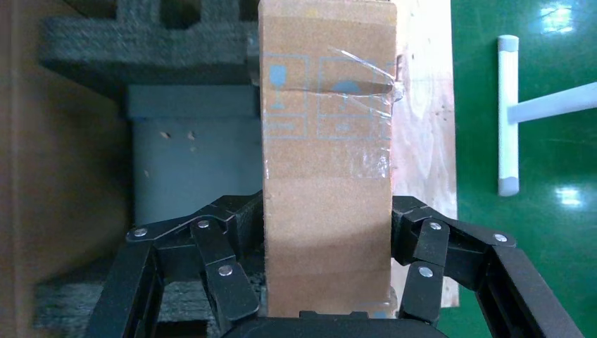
Along the camera's viewing axis, point <266, 93> is 11.7 cm out.
The z-distance from the camera to the small flat brown cardboard box at pixel <327, 169> is 12.0 cm.
Measured point to point, point <294, 17> and the small flat brown cardboard box at pixel <327, 169> are 5.9 cm apart.
Point <274, 232> appears at a camera distance of 12.0 cm.
The depth gap between point <294, 17> and the farther point <42, 54> is 10.1 cm.
Measured from the camera, point <323, 286> is 12.3 cm away.
